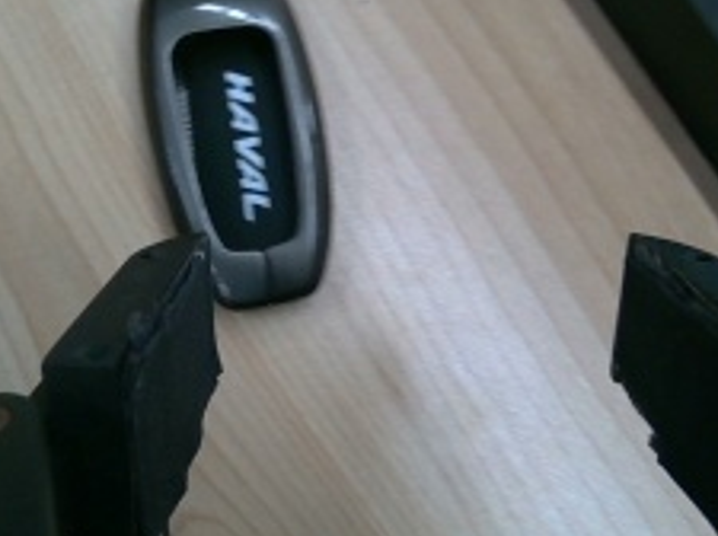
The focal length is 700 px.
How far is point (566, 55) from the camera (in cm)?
19.7
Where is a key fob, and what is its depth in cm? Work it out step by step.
Position in the image: (231, 106)
Edge pixels: (158, 146), (317, 109)
Size in pixels = √((317 − 158)² + (146 − 109)²) = 163 px
Real size ≈ 3.9 cm
Depth = focal length × real size / size in pixels = 700 × 3.9 / 163 = 16.7 cm
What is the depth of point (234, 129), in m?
0.17
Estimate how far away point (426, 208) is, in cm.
18.3
